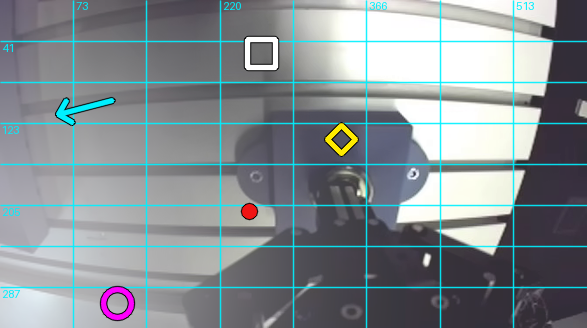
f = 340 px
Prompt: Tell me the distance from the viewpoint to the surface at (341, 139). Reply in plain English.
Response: Its depth is about 17 centimetres.

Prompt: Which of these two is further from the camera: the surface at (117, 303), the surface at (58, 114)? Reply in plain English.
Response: The surface at (117, 303) is farther.

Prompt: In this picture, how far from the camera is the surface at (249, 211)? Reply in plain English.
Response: It's 22 centimetres away.

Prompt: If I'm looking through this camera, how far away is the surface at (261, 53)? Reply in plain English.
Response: About 17 centimetres from the camera.

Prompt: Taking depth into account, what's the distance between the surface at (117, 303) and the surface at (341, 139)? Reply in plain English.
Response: 24 centimetres

